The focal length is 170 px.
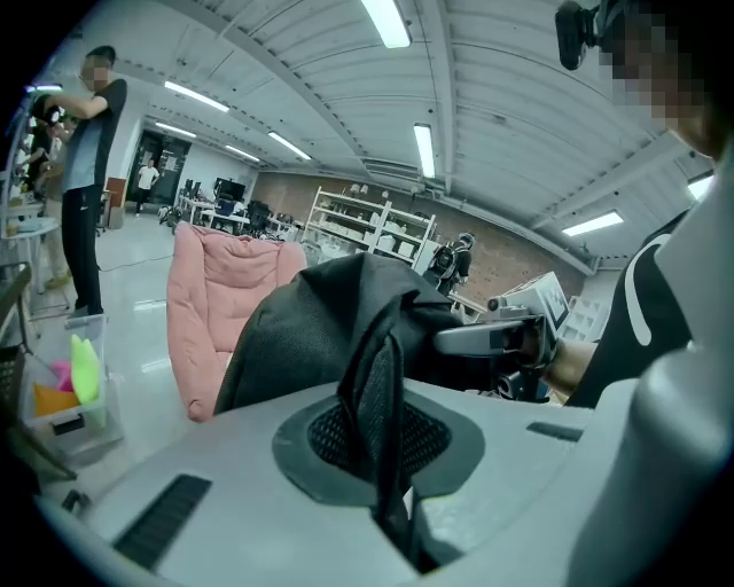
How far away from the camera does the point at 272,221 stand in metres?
4.372

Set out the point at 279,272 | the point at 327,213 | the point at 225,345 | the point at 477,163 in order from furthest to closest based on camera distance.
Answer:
the point at 327,213, the point at 477,163, the point at 279,272, the point at 225,345

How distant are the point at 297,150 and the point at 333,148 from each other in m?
0.819

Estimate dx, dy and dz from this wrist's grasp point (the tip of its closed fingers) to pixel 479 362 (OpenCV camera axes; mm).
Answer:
(115, 25, 57)

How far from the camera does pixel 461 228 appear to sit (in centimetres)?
349.0

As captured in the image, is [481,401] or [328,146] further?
[328,146]

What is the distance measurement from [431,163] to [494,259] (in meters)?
2.517

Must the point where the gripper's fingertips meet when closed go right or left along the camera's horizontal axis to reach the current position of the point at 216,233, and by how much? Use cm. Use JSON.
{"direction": "left", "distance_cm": 70.0}

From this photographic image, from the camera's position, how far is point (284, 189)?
4680 mm

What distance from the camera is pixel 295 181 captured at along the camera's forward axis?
4571mm

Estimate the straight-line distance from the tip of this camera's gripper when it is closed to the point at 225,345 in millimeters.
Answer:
801

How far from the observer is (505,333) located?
14.6cm

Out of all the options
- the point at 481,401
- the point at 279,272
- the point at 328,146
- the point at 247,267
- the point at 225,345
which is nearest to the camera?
the point at 481,401

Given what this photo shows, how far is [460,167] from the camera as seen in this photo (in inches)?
96.88

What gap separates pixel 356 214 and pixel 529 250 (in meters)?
4.164

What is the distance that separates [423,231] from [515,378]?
372.8cm

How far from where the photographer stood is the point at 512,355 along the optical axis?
0.520ft

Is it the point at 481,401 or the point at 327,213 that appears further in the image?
the point at 327,213

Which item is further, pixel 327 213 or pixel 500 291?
pixel 327 213

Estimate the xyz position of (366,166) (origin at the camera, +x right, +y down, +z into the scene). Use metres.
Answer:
(-0.071, -2.844, 3.400)

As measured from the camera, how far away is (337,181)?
4.171m

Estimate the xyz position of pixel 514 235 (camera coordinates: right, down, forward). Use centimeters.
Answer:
(327.8, -129.5, 314.4)

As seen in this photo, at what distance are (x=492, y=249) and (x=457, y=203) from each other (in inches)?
50.98

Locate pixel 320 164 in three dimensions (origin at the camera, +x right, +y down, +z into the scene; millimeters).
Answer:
(-1397, -3663, 4181)

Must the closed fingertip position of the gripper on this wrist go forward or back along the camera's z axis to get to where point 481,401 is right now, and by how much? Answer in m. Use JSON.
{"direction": "back", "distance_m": 0.050}

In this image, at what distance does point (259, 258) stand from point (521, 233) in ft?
14.945

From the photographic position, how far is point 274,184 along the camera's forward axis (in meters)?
4.801
